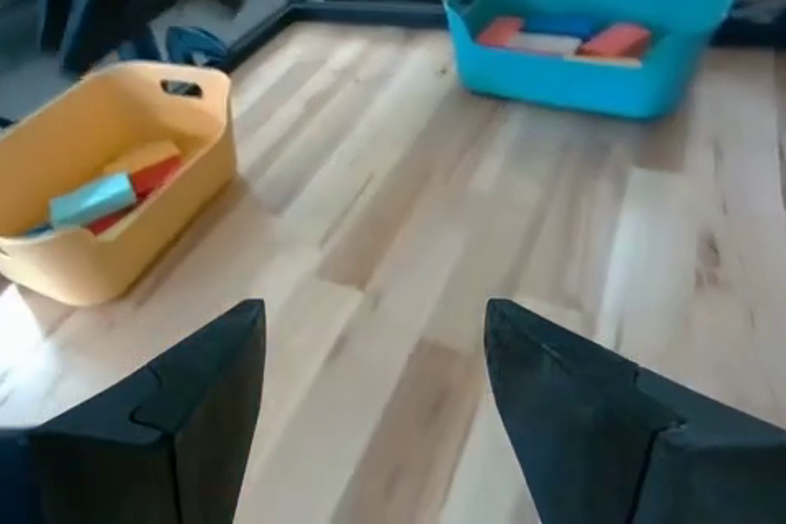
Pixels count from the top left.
In the horizontal range covered by the red block at 621,41 and the teal block at 105,195, is the red block at 621,41 at the left or right end? Right
Bucketing x into two bins where bin 0 is the right half, which does the red block at 621,41 fall in, column 1 or column 0? Column 0
Judging by the camera image, is 'the gripper is not to the right of the teal block at 105,195' true or false? False
Looking from the bottom of the picture upward, is the teal block at 105,195 seen earlier than the red block at 621,41? Yes
